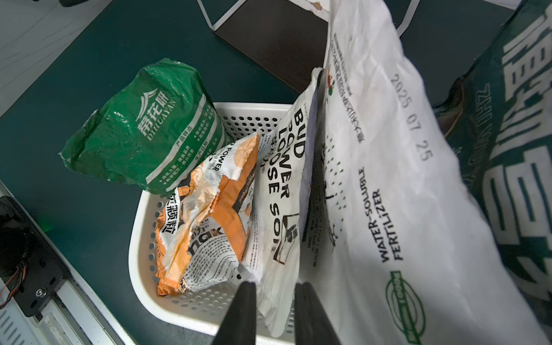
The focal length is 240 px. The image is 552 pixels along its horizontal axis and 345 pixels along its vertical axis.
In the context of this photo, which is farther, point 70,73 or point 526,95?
point 70,73

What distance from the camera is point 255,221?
248 mm

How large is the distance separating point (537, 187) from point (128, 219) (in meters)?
0.444

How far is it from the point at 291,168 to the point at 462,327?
120 millimetres

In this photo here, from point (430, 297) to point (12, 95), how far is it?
79.8cm

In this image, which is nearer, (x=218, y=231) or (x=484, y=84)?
(x=484, y=84)

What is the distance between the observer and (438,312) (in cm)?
7.8

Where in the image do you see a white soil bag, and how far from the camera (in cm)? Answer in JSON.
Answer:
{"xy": [281, 180], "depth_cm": 19.2}

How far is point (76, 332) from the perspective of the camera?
341 mm

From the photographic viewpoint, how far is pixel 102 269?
362 millimetres

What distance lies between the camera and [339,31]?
0.117m

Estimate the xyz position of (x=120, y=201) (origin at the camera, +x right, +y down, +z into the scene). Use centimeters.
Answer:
(-25.7, 4.4, 39.2)

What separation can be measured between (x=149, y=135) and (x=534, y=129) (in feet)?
0.821

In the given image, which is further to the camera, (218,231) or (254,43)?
(254,43)

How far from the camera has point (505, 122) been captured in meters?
0.114

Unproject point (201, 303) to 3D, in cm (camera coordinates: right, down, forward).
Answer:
(-8.6, 14.0, 28.3)

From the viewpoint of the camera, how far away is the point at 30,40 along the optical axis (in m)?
0.487

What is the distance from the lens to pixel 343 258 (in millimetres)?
123
